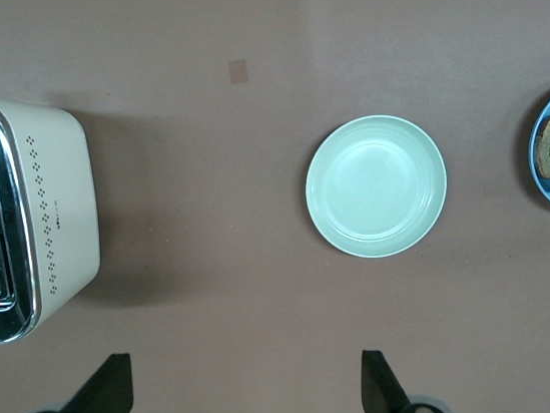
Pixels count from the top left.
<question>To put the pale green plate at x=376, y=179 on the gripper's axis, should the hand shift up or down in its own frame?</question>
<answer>Up</answer>
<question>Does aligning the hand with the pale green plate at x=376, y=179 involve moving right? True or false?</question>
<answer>True</answer>
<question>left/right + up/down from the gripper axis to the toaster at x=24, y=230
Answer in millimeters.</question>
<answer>229 millimeters left, 28 millimeters up</answer>
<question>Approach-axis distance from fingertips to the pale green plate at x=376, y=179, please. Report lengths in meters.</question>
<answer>0.396 meters</answer>
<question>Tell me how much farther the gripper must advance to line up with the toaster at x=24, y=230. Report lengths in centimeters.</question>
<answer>20.8 centimeters</answer>
